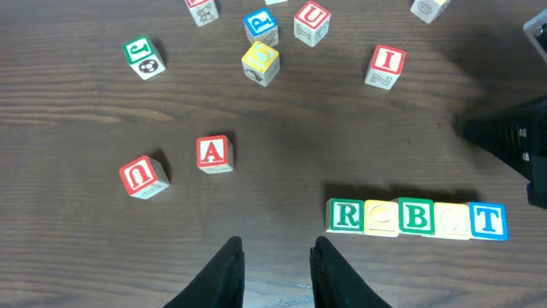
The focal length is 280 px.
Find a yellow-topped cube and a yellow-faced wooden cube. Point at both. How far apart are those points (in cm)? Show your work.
Yellow-topped cube: pixel (261, 58), depth ~ 29.2 cm
Yellow-faced wooden cube: pixel (380, 210), depth ~ 24.5 cm
Offset across the image ~ 18.5 cm
Depth offset = 29.2 - 24.5 = 4.7 cm
Distance = sqrt(offset across the image**2 + depth offset**2) = sqrt(18.5**2 + 4.7**2) = 19.1 cm
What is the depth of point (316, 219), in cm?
27.5
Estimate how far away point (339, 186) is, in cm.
28.2
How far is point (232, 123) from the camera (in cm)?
30.7
